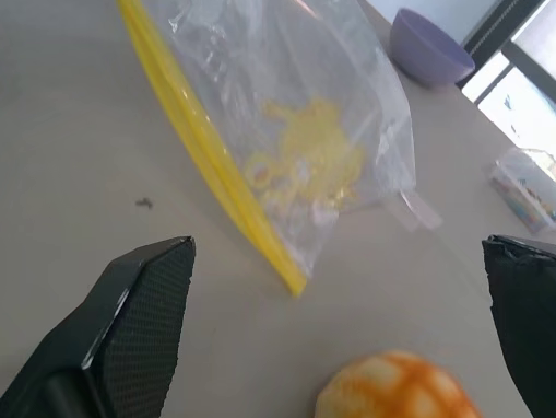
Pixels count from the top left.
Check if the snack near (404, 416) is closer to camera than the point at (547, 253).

no

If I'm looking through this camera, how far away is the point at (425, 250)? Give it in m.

0.322 meters

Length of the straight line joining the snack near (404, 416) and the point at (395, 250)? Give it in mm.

142 millimeters

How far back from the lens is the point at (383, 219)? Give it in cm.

31.5 centimeters

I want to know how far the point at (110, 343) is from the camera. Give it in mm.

63 millimeters

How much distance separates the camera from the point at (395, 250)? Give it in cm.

30.1 centimeters

